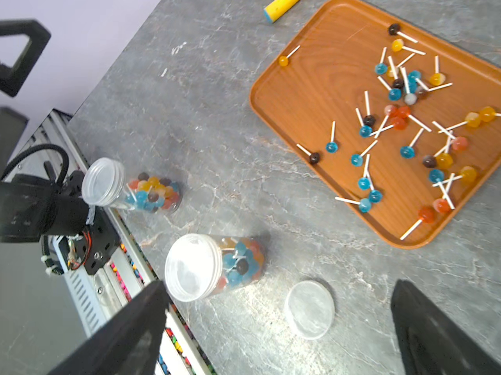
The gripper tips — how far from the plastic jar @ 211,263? Estimated at 16.7 centimeters.
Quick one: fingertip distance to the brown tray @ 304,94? Roughly 32.2 centimeters.
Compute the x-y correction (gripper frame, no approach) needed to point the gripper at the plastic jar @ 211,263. The gripper should go 6.3 centimeters to the left and 10.9 centimeters down.
